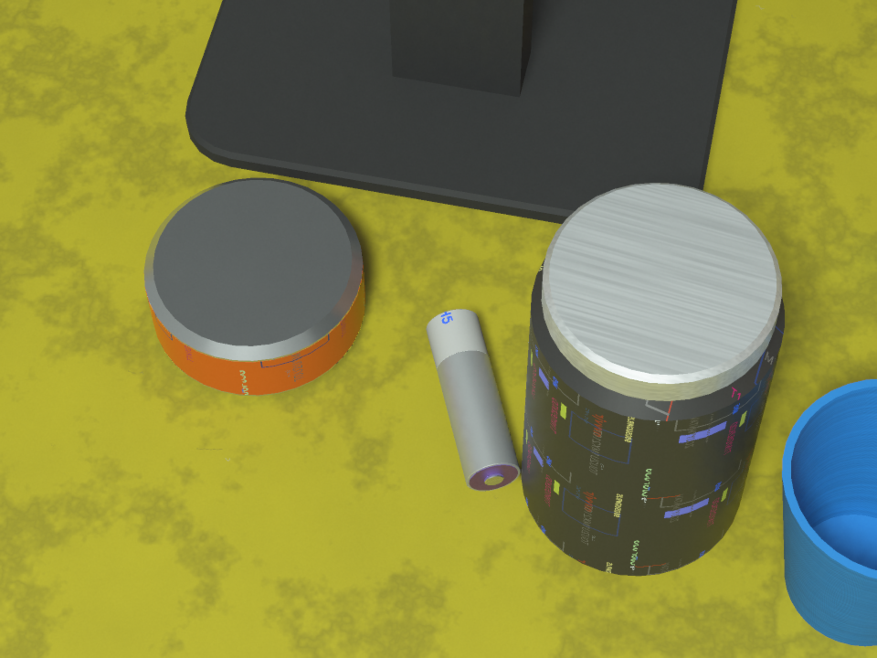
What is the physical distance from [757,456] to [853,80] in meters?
0.19

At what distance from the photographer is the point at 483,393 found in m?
0.79

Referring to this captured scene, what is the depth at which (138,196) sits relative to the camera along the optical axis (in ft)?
2.82

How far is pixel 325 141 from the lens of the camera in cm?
86.1

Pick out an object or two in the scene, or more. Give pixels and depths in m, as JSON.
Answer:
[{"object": "battery", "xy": [472, 400], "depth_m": 0.784}, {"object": "jar", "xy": [648, 376], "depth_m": 0.647}]

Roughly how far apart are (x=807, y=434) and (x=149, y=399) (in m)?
0.26

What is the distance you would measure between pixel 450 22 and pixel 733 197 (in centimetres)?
13.7

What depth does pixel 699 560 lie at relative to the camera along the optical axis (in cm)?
77.1

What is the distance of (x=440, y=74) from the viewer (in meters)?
0.87

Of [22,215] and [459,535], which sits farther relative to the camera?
[22,215]

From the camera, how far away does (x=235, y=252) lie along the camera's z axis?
0.80 meters

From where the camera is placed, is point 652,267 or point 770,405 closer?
point 652,267

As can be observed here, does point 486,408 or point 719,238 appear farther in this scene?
point 486,408

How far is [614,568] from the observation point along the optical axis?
29.87 inches

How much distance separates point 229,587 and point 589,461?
0.507ft

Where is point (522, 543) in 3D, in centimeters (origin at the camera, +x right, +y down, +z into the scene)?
(3.1, 8.0, 77.6)

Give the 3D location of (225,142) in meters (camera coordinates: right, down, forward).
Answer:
(-0.089, -0.078, 0.862)

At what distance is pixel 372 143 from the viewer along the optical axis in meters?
0.86
